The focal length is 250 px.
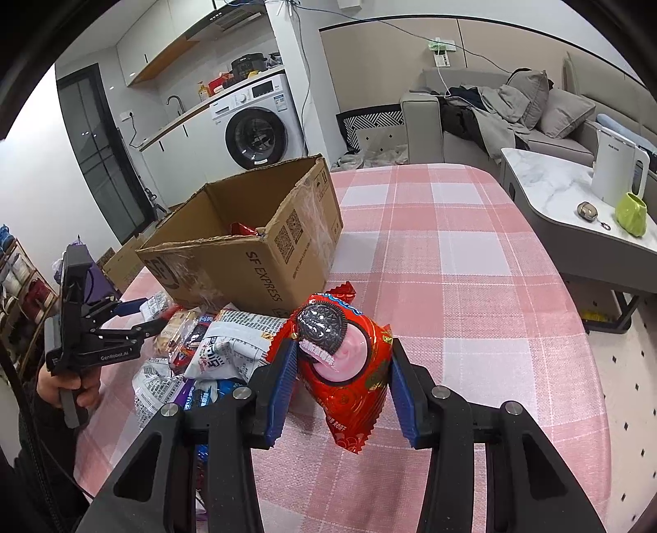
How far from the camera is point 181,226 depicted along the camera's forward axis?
30.3 cm

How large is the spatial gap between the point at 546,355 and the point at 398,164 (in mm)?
2047

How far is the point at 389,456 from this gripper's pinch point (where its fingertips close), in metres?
0.092

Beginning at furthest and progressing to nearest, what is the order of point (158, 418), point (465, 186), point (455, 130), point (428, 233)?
point (455, 130) > point (465, 186) > point (428, 233) > point (158, 418)

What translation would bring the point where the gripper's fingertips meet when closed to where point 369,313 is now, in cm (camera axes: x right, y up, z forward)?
(2.7, 0.8, 11.2)

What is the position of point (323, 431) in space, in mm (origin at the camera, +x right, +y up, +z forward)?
(-13, -112, 169)

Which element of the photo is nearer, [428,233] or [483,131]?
[428,233]

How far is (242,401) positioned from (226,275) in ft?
0.527

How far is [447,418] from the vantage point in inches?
2.42

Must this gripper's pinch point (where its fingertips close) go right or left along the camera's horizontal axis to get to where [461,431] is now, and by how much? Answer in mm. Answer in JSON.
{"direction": "right", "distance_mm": 33}

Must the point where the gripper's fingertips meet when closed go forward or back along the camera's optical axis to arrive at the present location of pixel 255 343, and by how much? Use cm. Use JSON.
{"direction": "forward", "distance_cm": 4.3}

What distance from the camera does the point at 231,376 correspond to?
7.17 inches

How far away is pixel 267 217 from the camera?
1.191 feet

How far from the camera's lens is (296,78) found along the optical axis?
1377 millimetres

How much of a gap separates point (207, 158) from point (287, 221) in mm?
2397

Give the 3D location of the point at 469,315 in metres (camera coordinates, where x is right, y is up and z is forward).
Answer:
(0.120, -0.030, 0.213)

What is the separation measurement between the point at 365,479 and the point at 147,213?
3279mm

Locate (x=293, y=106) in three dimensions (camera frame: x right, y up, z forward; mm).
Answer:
(-357, 1369, 1570)

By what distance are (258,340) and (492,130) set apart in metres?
1.557

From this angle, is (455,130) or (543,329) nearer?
(543,329)

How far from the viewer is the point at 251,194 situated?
33.6cm

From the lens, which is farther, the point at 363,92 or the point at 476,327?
the point at 363,92

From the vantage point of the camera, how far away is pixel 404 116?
1.268 metres

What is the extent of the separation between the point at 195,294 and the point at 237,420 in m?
0.236

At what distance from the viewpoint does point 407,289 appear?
25.3cm

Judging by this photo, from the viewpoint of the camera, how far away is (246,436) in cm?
6.0

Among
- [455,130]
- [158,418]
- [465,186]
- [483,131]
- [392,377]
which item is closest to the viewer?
[158,418]
